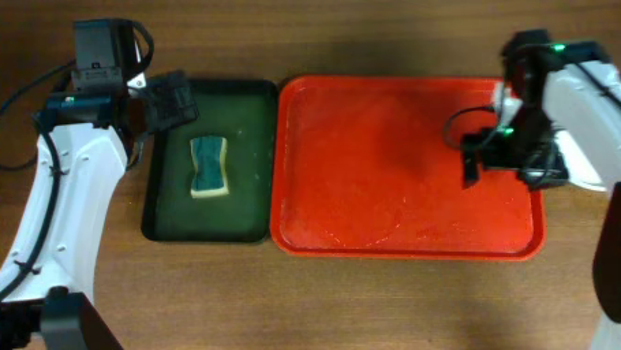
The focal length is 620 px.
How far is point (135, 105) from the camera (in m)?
0.61
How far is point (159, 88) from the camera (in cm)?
75.3
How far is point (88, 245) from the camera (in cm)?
49.3
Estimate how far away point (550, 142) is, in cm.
75.4
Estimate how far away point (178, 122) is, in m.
0.76
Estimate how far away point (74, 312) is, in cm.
41.9
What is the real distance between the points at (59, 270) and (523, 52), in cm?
55.5
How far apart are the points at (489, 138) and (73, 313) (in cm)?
55.5
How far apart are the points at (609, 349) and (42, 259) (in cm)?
50.3
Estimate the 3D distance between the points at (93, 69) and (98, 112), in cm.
8.4
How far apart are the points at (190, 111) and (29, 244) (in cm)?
34.2
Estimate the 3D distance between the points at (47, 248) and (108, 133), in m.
0.13
